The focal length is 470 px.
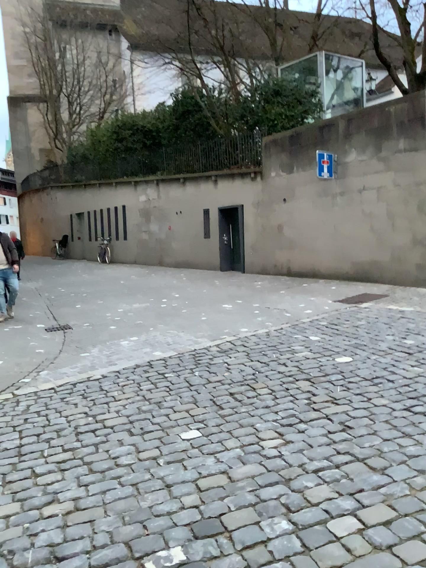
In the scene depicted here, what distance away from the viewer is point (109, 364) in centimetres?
485

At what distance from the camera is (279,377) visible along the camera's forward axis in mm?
4102

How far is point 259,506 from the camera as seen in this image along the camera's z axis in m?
2.17

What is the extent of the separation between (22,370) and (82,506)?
288 cm

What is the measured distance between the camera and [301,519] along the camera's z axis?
2047 mm

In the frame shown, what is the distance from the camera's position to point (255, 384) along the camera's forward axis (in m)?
4.00

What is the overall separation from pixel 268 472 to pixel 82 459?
115cm

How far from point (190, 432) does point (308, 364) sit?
5.47ft

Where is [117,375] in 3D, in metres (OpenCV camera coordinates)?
(-0.91, 0.94, 4.53)

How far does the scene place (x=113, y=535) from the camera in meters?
2.06

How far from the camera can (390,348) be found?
465cm

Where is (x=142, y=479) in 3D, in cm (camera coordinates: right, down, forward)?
(-38, 109, 254)

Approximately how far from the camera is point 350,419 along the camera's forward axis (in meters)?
3.08

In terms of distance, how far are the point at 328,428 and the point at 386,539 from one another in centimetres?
109

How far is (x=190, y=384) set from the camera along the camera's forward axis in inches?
163

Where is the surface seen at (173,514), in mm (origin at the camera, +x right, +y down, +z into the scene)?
(-180, 1092, 2168)
